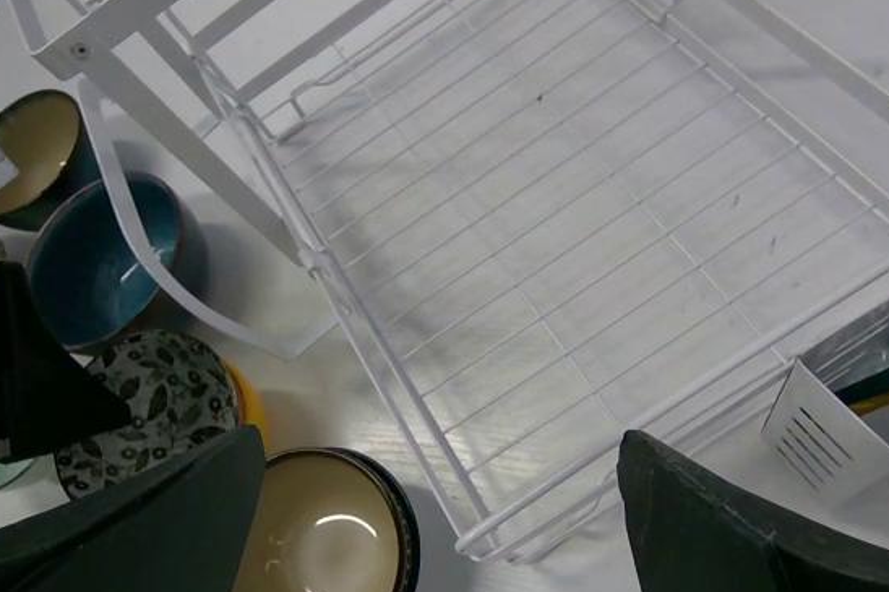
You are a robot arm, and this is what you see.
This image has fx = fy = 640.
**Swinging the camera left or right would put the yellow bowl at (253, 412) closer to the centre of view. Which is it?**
Left

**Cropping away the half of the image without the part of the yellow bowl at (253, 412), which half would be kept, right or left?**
Left

